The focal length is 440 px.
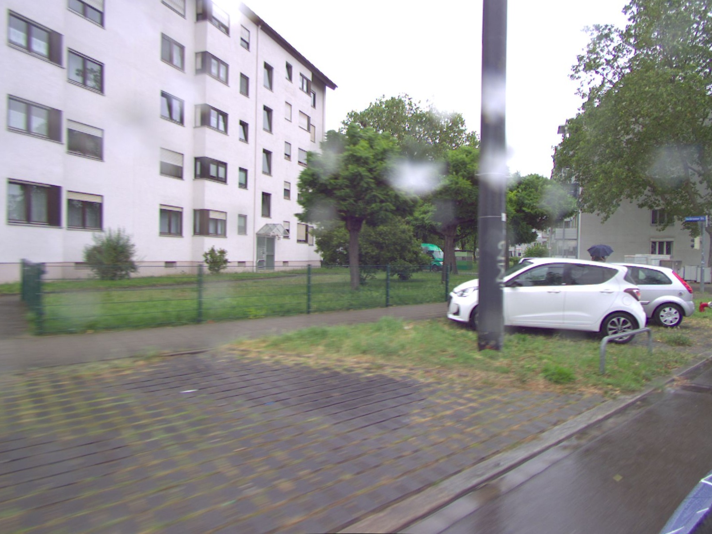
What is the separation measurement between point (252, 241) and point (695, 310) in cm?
2256

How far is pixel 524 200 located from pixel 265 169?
18845mm

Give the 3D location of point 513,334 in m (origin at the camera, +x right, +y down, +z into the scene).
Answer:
(2.78, 1.15, 7.77)

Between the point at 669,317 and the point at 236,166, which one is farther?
the point at 236,166

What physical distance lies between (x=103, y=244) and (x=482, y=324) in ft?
50.3

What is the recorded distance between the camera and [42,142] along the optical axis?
52.4 ft

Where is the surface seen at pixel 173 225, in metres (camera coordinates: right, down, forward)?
(-9.71, -2.14, 23.63)

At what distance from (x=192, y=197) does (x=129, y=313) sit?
670 inches

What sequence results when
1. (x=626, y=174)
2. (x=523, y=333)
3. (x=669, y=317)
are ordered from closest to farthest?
1. (x=523, y=333)
2. (x=669, y=317)
3. (x=626, y=174)

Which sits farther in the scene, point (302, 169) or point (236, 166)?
point (236, 166)

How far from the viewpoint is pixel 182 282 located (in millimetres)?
18458

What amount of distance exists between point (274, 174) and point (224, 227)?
6212 mm

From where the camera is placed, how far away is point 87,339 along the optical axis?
265 inches

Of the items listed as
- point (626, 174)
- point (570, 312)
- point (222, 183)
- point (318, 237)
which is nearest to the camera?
point (570, 312)

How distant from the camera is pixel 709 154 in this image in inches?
1236

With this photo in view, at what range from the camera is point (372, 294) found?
12.4 meters

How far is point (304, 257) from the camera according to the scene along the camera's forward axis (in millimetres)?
34330

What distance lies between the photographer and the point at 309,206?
42.8ft

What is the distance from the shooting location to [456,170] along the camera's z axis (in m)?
14.3

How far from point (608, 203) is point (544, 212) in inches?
748

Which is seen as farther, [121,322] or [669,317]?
[669,317]

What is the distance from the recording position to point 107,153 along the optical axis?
1927 centimetres

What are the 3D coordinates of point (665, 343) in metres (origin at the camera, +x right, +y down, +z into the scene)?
(5.57, 1.33, 7.89)
